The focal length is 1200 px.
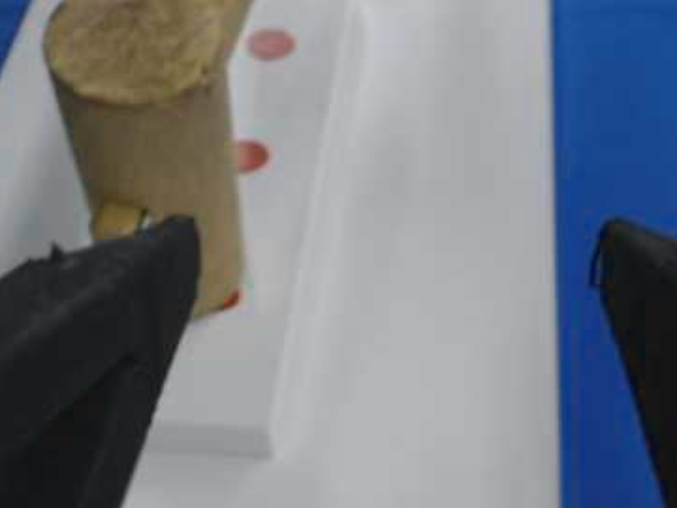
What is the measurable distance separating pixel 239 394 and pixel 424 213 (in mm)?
108

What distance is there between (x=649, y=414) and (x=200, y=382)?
0.246 metres

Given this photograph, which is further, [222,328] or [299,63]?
[299,63]

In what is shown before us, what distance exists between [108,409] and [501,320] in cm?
27.6

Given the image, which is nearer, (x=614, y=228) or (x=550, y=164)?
(x=614, y=228)

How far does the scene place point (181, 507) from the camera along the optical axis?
14.50 inches

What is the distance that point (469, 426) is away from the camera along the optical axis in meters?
0.380

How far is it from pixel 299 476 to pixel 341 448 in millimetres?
16

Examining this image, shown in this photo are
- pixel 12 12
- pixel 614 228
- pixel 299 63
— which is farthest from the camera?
pixel 12 12

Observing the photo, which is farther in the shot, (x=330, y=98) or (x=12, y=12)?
(x=12, y=12)

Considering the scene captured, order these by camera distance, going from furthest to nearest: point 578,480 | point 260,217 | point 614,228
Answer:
point 260,217, point 578,480, point 614,228

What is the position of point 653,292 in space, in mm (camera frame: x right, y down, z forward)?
(36, 4, 138)

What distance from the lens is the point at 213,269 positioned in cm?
35.8

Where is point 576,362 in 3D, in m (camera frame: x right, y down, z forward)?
(0.078, 0.036, 0.394)

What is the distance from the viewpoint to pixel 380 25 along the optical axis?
0.507 meters

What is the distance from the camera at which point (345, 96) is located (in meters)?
0.474

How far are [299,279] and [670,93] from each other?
178 mm

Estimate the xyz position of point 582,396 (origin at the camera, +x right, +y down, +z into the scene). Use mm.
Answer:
(79, 46, 386)

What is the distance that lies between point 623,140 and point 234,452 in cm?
19.5

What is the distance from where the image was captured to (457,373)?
1.290 feet

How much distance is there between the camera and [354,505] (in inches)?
14.38

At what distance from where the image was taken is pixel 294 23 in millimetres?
484

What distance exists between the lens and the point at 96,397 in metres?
0.143
